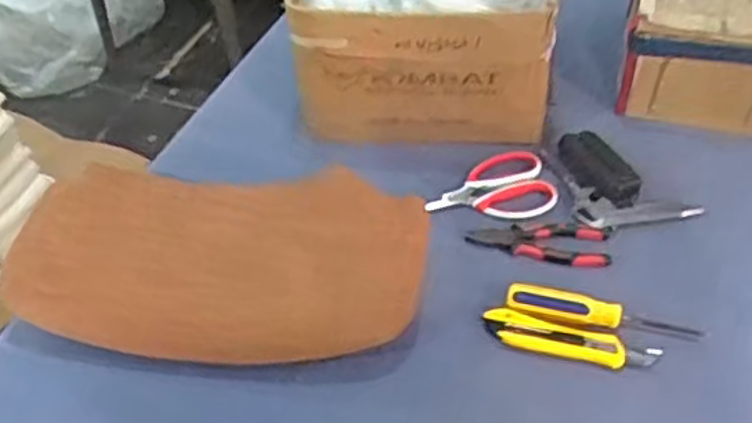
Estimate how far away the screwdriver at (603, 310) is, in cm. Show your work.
Edges: (505, 298), (703, 334)
Real size across the line of sight ≈ 19.9 cm
Size in pixels = √((703 - 505)² + (334 - 298)²) = 201 px
Focal length ≈ 790 px
Depth = focal length × real size / size in pixels = 790 × 19.9 / 201 = 78.2 cm
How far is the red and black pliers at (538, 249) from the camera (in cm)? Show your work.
Edges: (466, 241), (607, 252)
Real size across the line of sight ≈ 15.2 cm
Size in pixels = √((607 - 466)² + (252 - 241)²) = 141 px
Depth = focal length × real size / size in pixels = 790 × 15.2 / 141 = 85.2 cm
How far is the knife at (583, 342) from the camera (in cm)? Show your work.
Edges: (483, 322), (654, 363)
Real size across the line of sight ≈ 17.2 cm
Size in pixels = √((654 - 483)² + (363 - 322)²) = 176 px
Depth = focal length × real size / size in pixels = 790 × 17.2 / 176 = 77.2 cm
